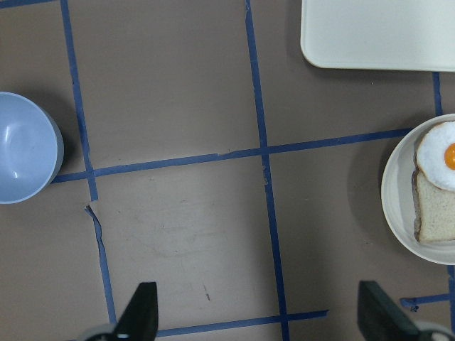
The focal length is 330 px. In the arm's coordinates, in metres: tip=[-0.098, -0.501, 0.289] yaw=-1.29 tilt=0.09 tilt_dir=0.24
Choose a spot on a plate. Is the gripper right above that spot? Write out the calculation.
Plate: pixel (397, 198)
Going straight down, the gripper lands at: (239, 207)
Offset right in the image ≈ 0.213 m
Offset up in the image ≈ 0.008 m
Image right, in the arm's axes = (cos(yaw), sin(yaw)) = (cos(-1.29), sin(-1.29)) = (0.277, -0.961)
Image up, in the arm's axes = (-sin(yaw), cos(yaw)) = (0.961, 0.277)
Move = offset right · image right + offset up · image up = 0.213 · (0.277, -0.961) + 0.008 · (0.961, 0.277) = (0.067, -0.202) m
Target = tip + move = (-0.098, -0.501) + (0.067, -0.202) = (-0.031, -0.703) m
Length of the move = √(0.067² + (-0.202)²) = 0.213 m
Lined up (within 0.02 m)? 0.213 ≥ 0.02, so no
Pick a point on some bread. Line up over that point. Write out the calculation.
Bread: pixel (434, 202)
Going straight down, the gripper lands at: (239, 207)
Offset right in the image ≈ 0.255 m
Offset up in the image ≈ 0.004 m
Image right, in the arm's axes = (cos(yaw), sin(yaw)) = (cos(-1.29), sin(-1.29)) = (0.277, -0.961)
Image up, in the arm's axes = (-sin(yaw), cos(yaw)) = (0.961, 0.277)
Move = offset right · image right + offset up · image up = 0.255 · (0.277, -0.961) + 0.004 · (0.961, 0.277) = (0.074, -0.244) m
Target = tip + move = (-0.098, -0.501) + (0.074, -0.244) = (-0.024, -0.745) m
Length of the move = √(0.074² + (-0.244)²) = 0.255 m
Already lined up (within 0.02 m)? 0.255 ≥ 0.02, so no
